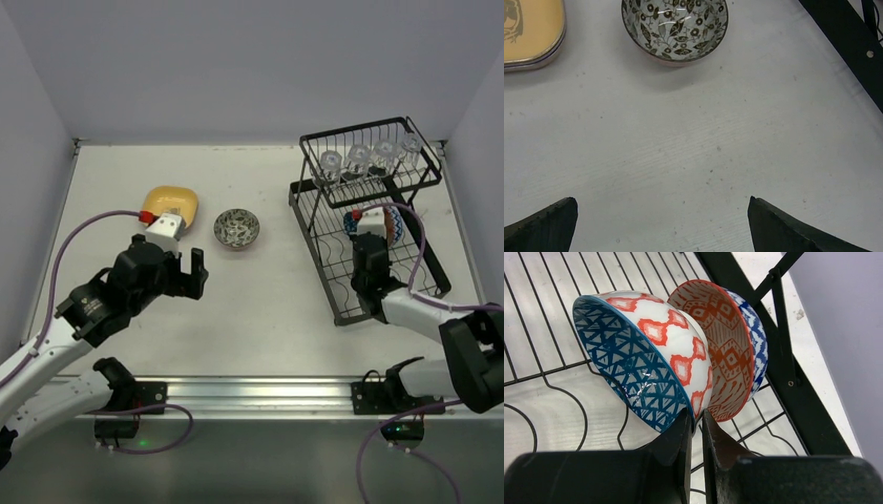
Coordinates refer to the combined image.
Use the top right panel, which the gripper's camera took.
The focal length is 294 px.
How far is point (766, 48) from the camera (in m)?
0.386
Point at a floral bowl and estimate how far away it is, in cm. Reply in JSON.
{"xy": [675, 18], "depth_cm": 36.3}
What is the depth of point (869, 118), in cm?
39.0
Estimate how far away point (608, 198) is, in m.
0.332
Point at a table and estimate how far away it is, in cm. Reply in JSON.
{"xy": [671, 159], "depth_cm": 34.8}
